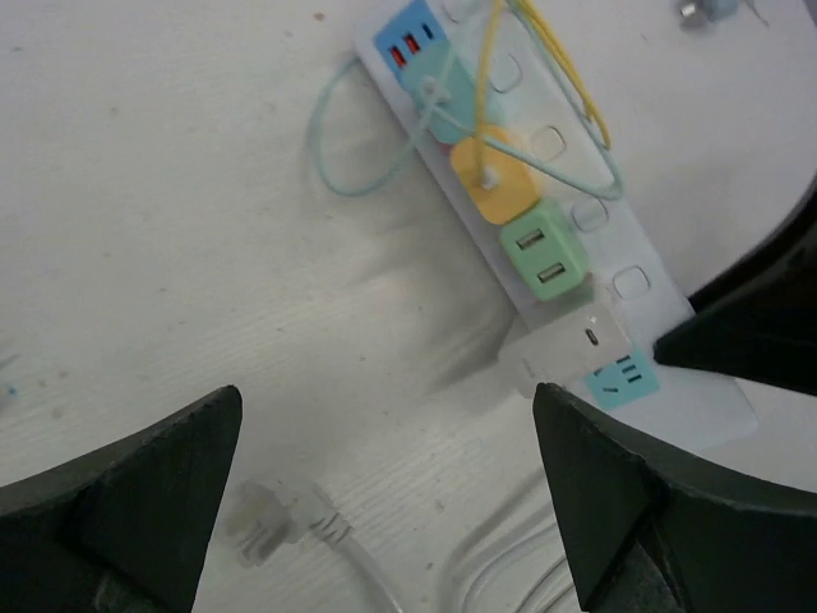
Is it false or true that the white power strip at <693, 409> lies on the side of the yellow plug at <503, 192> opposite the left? true
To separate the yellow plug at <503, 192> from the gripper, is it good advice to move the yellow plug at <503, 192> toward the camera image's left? no
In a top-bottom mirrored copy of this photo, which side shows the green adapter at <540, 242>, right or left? right
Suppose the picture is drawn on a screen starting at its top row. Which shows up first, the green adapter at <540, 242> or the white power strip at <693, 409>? the green adapter
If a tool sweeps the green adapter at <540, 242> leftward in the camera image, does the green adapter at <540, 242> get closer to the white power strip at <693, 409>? no
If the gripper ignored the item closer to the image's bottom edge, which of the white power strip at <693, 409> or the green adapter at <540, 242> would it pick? the green adapter
